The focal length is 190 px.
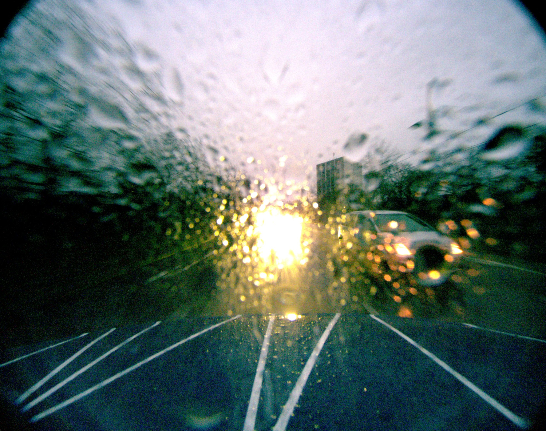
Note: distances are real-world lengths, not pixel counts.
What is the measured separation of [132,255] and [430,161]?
50.2 feet

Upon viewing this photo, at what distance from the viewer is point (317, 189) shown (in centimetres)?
3474

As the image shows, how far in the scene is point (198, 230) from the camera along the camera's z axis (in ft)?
60.1

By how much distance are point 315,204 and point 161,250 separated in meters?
69.7

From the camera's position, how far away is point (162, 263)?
752 centimetres

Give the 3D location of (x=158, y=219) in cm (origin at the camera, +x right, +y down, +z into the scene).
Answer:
(-1014, 20, 1681)

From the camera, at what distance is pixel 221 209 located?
3299 centimetres

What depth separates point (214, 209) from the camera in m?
29.2

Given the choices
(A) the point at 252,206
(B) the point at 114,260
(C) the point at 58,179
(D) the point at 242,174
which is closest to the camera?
(B) the point at 114,260

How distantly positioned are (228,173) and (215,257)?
22765mm

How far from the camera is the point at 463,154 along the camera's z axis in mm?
31259

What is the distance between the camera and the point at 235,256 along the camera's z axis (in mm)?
8187

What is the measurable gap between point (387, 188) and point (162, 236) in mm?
49874

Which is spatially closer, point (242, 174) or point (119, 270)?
point (119, 270)

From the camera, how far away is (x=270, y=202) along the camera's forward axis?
5937 cm

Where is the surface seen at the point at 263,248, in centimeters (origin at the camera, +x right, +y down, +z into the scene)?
(-54, 159, 989)

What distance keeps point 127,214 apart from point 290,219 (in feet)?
82.6

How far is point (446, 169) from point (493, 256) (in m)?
32.0

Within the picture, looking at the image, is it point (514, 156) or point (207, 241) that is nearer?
point (207, 241)

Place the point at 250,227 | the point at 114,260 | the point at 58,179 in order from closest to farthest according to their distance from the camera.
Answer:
the point at 114,260
the point at 58,179
the point at 250,227

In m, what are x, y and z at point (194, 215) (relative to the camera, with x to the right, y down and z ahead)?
(-9.86, -0.27, 23.79)

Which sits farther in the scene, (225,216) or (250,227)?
(225,216)

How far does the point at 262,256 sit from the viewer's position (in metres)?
7.95
